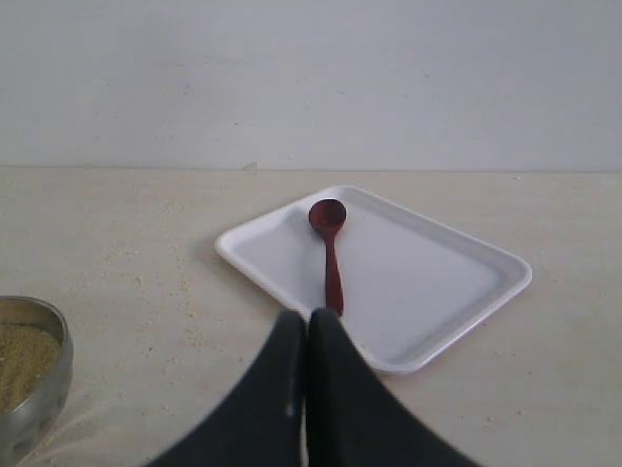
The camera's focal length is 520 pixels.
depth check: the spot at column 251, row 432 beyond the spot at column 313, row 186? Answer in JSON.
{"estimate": false}
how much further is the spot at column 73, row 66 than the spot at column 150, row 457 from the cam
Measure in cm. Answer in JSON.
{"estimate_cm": 34.1}
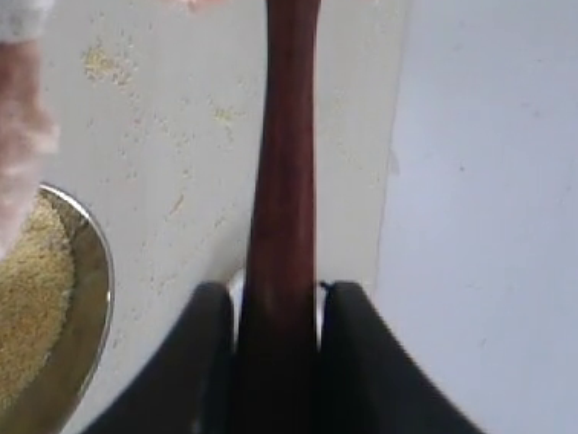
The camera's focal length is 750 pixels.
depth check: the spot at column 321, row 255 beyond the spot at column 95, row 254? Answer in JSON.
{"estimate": true}
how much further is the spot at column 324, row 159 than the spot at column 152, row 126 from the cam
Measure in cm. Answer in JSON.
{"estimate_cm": 16.0}
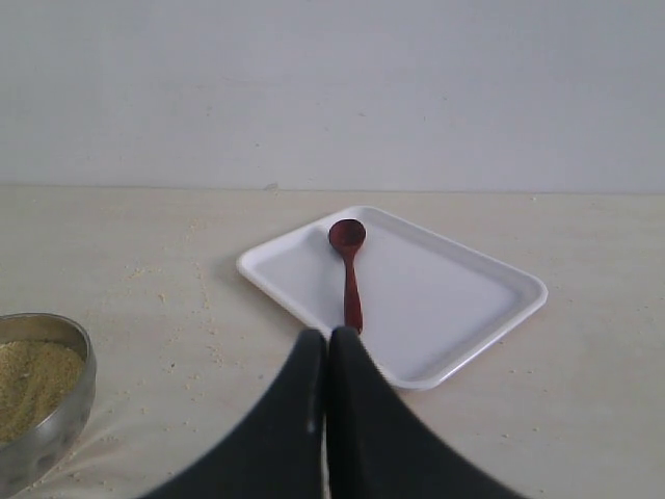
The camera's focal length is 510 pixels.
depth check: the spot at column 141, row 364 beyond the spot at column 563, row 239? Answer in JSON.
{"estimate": false}
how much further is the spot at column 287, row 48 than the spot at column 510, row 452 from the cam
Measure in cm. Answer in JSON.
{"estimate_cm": 29.0}
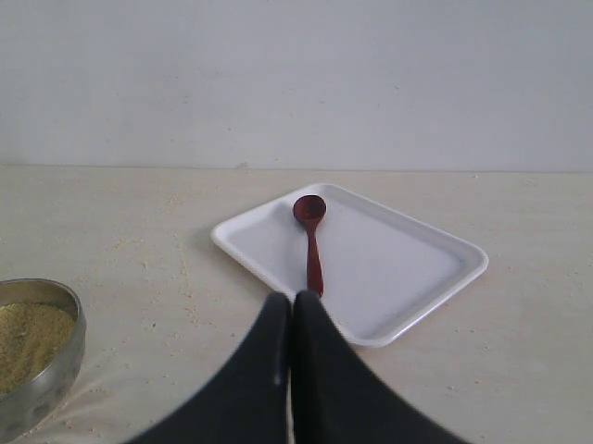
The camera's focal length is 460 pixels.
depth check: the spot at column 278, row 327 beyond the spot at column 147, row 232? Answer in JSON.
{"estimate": false}
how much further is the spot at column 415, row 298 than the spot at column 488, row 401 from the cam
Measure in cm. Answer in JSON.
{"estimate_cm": 9.9}
